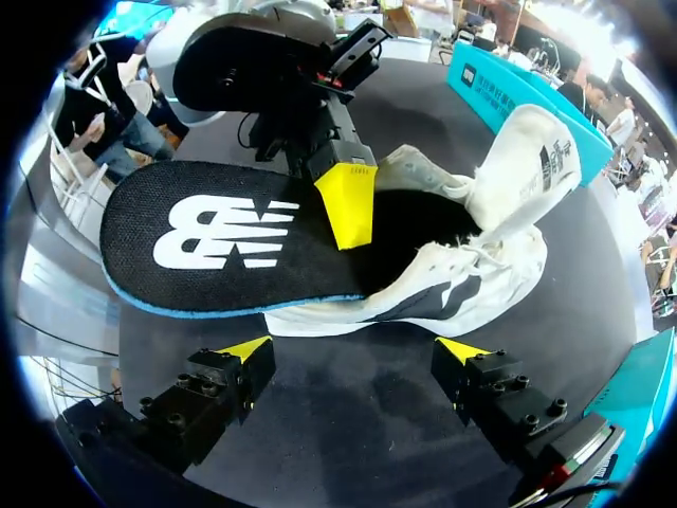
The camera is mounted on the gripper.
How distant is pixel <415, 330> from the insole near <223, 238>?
Estimated: 0.171 metres.
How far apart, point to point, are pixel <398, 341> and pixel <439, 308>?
They're about 0.069 metres apart.
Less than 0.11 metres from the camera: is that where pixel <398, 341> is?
No.
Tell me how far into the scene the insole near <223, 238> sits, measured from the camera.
Estimated at 0.066 metres.
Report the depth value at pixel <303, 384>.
0.167 metres or so.
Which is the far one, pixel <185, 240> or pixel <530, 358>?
pixel <530, 358>
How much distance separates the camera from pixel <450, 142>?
It's about 0.296 metres away.
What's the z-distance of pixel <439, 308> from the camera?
It's about 0.130 metres away.
